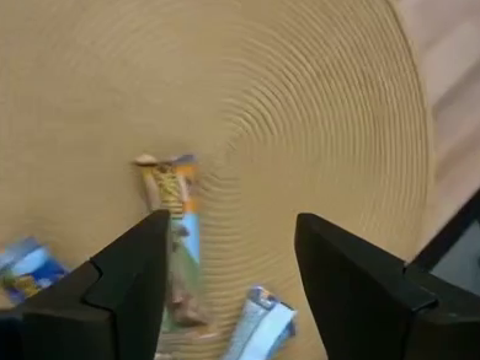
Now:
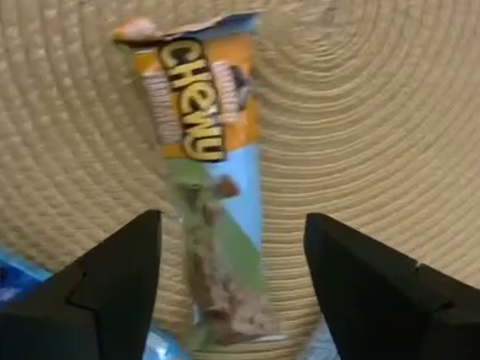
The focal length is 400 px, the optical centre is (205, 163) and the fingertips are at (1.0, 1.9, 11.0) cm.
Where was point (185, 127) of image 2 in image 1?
[163, 202]
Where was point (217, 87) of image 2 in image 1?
[179, 185]
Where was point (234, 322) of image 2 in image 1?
[187, 310]
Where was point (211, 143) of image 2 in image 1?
[176, 210]
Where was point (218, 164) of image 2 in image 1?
[180, 220]
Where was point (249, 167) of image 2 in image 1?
[194, 224]
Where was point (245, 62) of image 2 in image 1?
[191, 174]
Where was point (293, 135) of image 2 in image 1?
[213, 212]
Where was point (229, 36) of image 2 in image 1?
[185, 163]
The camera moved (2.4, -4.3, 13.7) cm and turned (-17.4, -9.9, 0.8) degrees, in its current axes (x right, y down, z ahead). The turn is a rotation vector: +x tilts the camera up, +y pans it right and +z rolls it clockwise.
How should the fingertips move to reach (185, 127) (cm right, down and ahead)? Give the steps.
In image 1: (163, 202)
Lens distortion: small
Corrected for the turn = (163, 202) rotated by (17.4, 9.9, -0.8) degrees = (232, 79)
Shift in y = 79 - 127 = -48 px
Pixels from centre = 79 - 163 = -84 px
Depth = (focal length × move down - pixels from centre × move ahead) / shift = (400 × (-4.3) - (-84) × 13.7) / (-48) = (-1720 - (-1150.8)) / (-48) = -569.2 / (-48) = 11.9 cm
Right of the camera = (x - centre x) × depth / focal length = (185 - 205) × 11.9 / 400 = -0.6 cm
Down from the camera = (y - centre y) × depth / focal length = (127 - 163) × 11.9 / 400 = -1.1 cm
From the fingertips = (right, down, depth) - fingertips = (-0.6, -1.1, 11.9) - (1.0, 1.9, 11.0) = (-1.6, -3.0, 0.9) cm
Between the fingers? no
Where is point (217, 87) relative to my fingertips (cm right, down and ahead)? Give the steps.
In image 1: (179, 185)
Lens distortion: small
Corrected for the turn = (179, 185) rotated by (17.4, 9.9, -0.8) degrees = (249, 61)
Shift in x = 249 - 217 = 32 px
Pixels from centre = 249 - 205 = 44 px
Depth = (focal length × move right - pixels from centre × move ahead) / shift = (400 × 2.4 - 44 × 13.7) / 32 = (960 - 602.8) / 32 = 357.2 / 32 = 11.2 cm
Right of the camera = (x - centre x) × depth / focal length = (217 - 205) × 11.2 / 400 = 0.3 cm
Down from the camera = (y - centre y) × depth / focal length = (87 - 163) × 11.2 / 400 = -2.1 cm
From the fingertips = (right, down, depth) - fingertips = (0.3, -2.1, 11.2) - (1.0, 1.9, 11.0) = (-0.7, -4.0, 0.2) cm
Between the fingers? no
